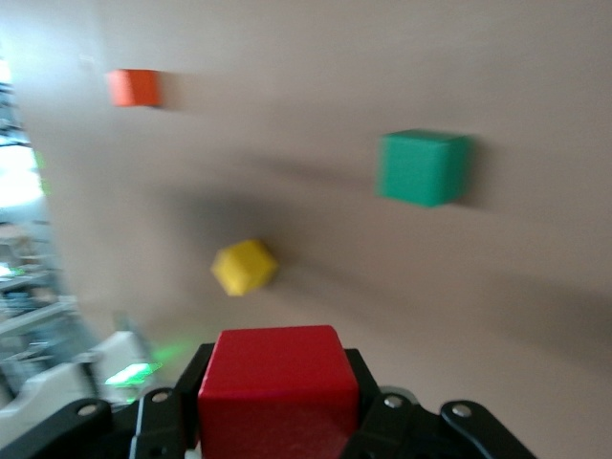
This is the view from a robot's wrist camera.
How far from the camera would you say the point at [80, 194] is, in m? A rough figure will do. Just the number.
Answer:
0.97
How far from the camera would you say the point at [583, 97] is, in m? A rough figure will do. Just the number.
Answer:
0.23
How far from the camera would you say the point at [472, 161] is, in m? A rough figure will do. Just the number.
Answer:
0.29
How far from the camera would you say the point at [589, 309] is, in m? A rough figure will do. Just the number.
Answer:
0.26
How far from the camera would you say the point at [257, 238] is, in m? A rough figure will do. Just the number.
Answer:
0.50
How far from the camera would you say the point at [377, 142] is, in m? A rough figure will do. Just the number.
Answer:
0.34
